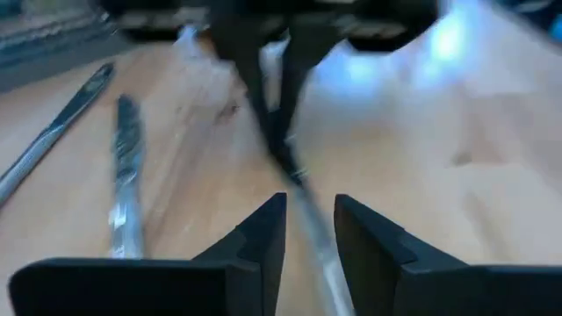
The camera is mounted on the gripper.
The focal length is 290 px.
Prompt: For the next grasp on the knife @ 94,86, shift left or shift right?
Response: Left.

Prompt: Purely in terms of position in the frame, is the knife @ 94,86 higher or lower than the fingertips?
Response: Higher.

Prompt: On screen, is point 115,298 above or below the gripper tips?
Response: Below.

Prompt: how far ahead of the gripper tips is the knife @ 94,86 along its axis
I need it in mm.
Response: 189 millimetres.

